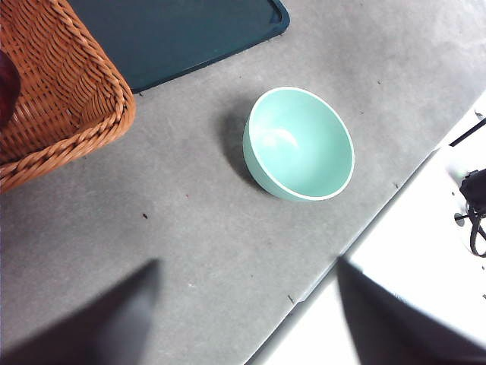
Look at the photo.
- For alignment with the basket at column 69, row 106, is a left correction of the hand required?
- Yes.
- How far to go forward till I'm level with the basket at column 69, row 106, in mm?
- 194 mm.
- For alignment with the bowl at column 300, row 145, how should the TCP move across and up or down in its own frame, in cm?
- Right 5.9 cm, then down 2.8 cm.
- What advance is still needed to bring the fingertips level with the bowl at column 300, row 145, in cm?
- 28.4 cm.
